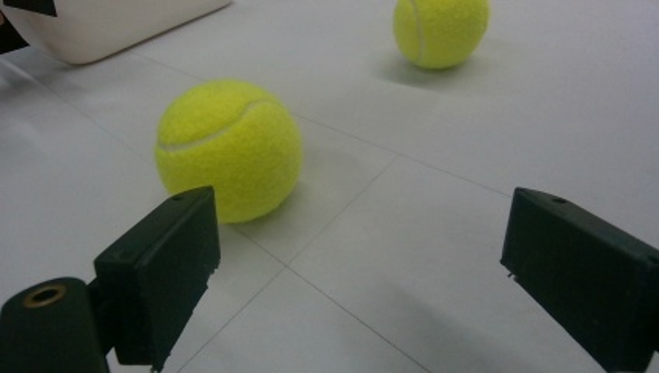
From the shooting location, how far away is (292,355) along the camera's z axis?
0.403ft

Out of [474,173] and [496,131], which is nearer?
[474,173]

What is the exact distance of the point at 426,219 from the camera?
6.30 inches

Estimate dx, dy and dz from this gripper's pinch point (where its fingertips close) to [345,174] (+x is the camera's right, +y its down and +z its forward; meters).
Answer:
(0.001, -0.013, 0.077)

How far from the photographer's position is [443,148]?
195mm

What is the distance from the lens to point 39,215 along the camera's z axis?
0.20 meters

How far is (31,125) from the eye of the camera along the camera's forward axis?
0.28m

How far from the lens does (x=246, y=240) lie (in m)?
0.17

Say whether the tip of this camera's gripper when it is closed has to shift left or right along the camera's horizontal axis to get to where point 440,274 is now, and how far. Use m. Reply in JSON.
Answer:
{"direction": "right", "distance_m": 0.037}

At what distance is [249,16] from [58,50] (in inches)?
8.21

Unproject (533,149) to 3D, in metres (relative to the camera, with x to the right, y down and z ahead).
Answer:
(0.113, -0.020, 0.184)

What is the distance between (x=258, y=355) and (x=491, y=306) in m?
0.09

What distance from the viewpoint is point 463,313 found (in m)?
0.13

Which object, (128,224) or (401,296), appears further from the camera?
(128,224)

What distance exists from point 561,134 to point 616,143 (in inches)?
0.99

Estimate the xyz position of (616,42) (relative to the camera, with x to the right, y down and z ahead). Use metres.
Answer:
(0.222, -0.111, 0.259)

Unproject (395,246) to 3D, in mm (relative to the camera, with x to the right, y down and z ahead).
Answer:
(30, 27, 152)

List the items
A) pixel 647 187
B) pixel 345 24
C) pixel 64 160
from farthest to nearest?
1. pixel 345 24
2. pixel 64 160
3. pixel 647 187

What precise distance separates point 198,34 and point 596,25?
397 mm

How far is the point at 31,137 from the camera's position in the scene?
0.27 m

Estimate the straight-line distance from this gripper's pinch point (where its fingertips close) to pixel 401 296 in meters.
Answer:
0.05

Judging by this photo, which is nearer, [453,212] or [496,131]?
[453,212]

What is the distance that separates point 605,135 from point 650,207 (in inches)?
2.11

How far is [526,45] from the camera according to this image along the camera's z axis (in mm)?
274

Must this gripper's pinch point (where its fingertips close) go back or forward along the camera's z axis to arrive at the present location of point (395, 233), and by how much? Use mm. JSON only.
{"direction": "forward", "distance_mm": 44}

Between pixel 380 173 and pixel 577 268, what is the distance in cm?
12.2

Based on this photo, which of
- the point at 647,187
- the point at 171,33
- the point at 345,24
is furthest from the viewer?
the point at 171,33
